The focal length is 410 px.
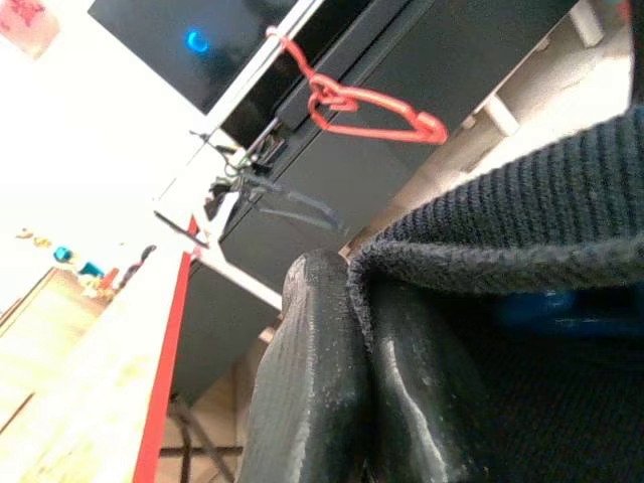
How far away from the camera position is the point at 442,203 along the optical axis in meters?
0.060

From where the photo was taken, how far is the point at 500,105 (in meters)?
1.123

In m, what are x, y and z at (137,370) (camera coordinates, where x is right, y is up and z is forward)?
(-0.254, -0.175, 0.544)

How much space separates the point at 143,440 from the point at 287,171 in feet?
2.435

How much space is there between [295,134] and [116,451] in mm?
874

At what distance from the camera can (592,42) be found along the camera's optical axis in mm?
1160

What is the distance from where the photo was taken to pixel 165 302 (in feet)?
2.185

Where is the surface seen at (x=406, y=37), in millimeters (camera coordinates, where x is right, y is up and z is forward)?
(192, 486, 959)

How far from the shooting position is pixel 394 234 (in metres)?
0.065

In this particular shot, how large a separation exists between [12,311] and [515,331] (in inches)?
51.99

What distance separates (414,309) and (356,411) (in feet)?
0.057

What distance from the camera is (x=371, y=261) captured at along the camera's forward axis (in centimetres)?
6.6

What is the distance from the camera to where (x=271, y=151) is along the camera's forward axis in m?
1.175

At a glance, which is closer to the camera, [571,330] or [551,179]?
[551,179]

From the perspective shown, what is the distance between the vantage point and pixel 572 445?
0.079 metres

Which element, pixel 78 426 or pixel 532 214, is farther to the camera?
pixel 78 426

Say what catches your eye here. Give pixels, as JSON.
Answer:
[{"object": "blue light", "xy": [198, 40]}]

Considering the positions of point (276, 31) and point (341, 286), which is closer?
point (341, 286)
